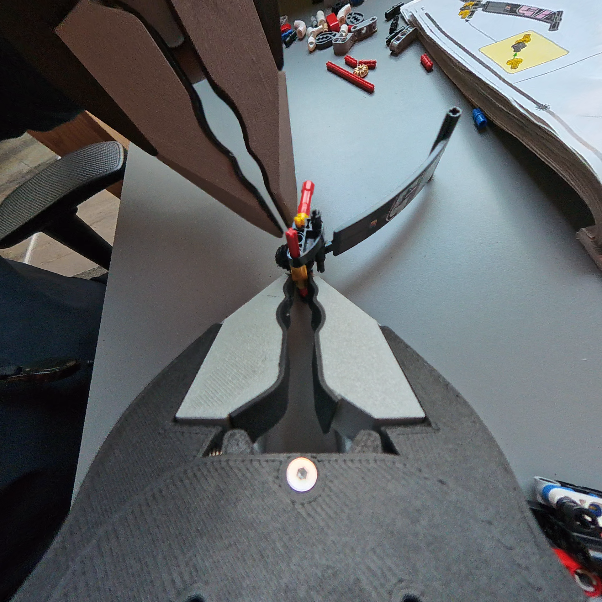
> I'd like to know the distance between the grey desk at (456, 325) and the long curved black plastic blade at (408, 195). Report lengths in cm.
7.6 centimetres
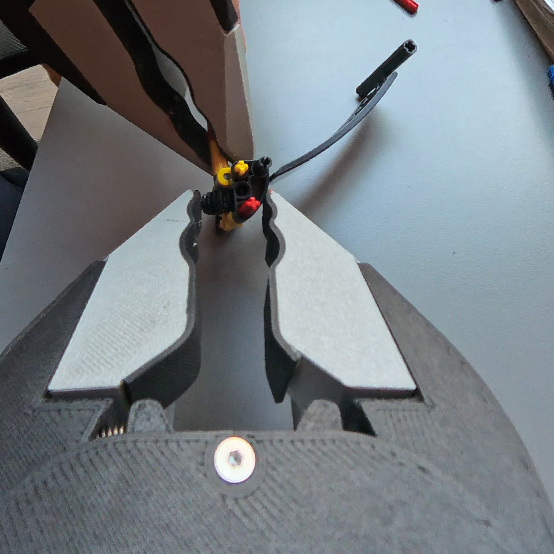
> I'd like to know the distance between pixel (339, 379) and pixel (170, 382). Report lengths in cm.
3.4 centimetres
